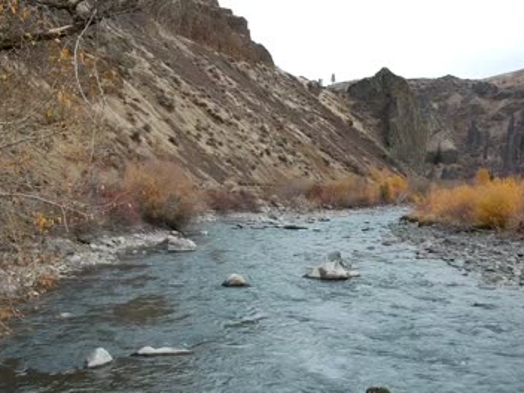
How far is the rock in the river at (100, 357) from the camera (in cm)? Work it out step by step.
Opposite edges: (85, 366), (113, 357)
Physical size ≈ 39.4 cm
Size in pixels = sqrt((113 - 85)^2 + (366 - 357)^2) = 29 px
Focal length ≈ 630 px
Distance = focal length * physical size / size in pixels = 630 * 39.4 / 29 = 855.9 cm
